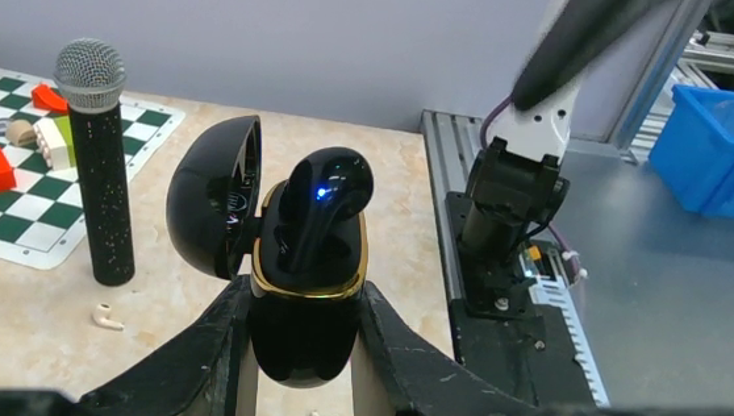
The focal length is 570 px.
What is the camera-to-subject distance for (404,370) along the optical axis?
0.087m

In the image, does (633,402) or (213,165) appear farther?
(633,402)

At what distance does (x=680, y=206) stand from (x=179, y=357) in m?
0.846

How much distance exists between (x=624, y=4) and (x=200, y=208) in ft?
0.269

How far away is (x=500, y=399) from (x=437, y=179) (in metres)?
0.683

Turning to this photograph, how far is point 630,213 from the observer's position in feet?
2.528

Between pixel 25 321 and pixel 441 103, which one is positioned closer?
pixel 25 321

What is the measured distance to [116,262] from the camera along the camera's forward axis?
0.500 m

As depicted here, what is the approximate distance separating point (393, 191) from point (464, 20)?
0.883ft

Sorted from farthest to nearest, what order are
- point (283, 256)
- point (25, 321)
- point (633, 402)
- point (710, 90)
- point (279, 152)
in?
point (710, 90) > point (279, 152) > point (633, 402) > point (25, 321) > point (283, 256)

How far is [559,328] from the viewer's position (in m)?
0.579

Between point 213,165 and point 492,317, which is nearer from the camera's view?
point 213,165

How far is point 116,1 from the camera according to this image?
77.5 centimetres

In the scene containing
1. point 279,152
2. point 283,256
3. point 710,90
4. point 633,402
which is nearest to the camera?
point 283,256

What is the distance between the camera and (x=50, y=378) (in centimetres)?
42.7

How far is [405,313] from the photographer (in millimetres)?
562

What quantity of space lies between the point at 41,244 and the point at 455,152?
537 millimetres

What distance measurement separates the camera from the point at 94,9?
78.1 cm

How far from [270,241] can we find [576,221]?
68.5 cm

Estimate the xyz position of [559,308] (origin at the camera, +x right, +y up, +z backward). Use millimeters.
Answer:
(194, -103, -602)

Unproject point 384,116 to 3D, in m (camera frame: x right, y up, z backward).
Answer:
(0.024, 0.140, -0.888)

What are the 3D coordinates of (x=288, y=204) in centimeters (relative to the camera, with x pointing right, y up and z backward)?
(-1.6, 0.1, -11.2)

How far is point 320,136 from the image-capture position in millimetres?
792
